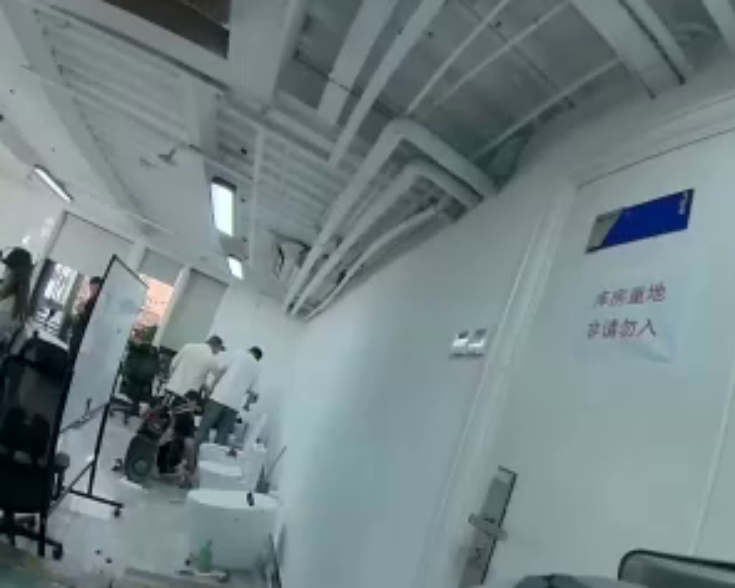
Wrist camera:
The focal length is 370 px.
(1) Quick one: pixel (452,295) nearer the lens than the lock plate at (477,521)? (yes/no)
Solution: no
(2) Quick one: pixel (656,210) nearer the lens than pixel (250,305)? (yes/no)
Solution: yes
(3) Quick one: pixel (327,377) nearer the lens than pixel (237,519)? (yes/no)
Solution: no
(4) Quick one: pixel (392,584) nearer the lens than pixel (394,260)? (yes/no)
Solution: yes
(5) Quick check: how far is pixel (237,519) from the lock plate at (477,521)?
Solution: roughly 2.3 m
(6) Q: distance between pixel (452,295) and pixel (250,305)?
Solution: roughly 4.1 m
